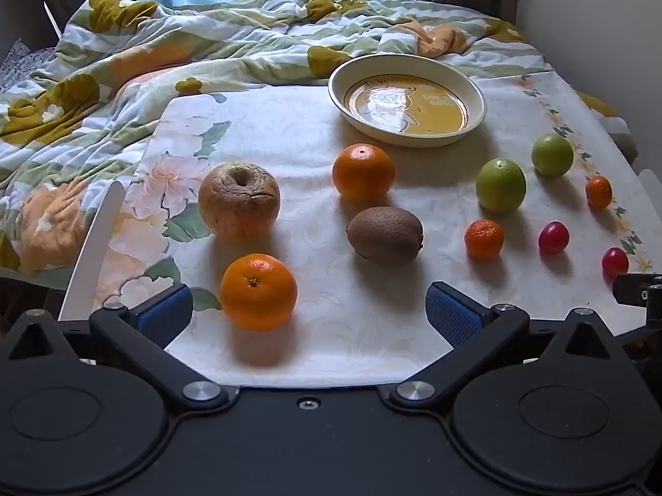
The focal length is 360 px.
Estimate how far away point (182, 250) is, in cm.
31.6
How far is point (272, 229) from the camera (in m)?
0.328
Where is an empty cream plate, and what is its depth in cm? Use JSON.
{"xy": [407, 99], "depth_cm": 44.8}
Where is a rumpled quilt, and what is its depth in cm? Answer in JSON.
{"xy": [114, 83], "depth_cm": 85.6}
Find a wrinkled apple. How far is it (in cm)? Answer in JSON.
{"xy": [239, 202], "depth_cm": 27.6}
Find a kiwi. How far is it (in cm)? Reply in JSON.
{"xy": [385, 235], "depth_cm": 27.5}
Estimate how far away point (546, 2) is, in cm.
97.8
